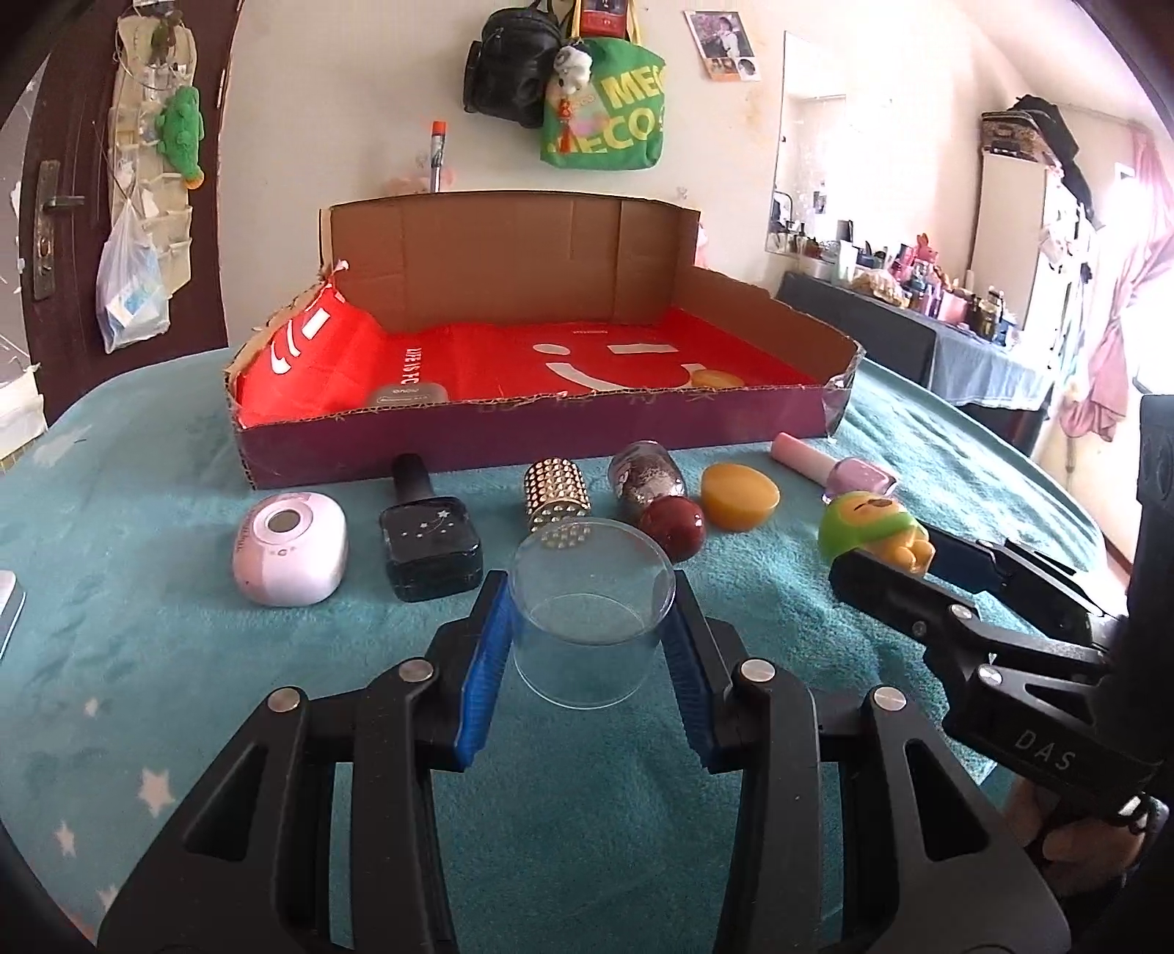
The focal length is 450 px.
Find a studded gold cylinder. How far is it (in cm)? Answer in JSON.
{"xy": [556, 488], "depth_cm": 17.3}
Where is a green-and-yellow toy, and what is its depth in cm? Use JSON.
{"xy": [866, 521], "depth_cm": 13.7}
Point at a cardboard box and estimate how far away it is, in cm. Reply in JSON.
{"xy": [450, 256], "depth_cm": 38.0}
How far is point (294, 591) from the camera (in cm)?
12.7
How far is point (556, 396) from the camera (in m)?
0.196
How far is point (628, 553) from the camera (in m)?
0.104
